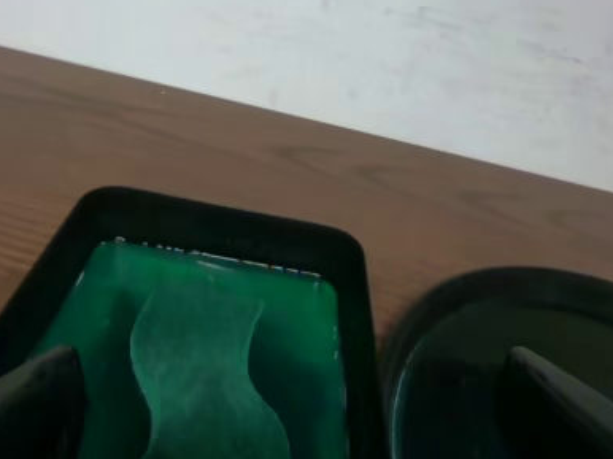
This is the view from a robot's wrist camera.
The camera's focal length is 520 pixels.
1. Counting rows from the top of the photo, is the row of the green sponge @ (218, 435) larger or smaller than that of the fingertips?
Larger.
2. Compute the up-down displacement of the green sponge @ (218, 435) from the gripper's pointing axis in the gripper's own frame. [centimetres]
down 11.8
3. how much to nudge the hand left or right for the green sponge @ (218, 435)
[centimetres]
left 3.1
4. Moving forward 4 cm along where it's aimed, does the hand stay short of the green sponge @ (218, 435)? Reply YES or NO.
YES.
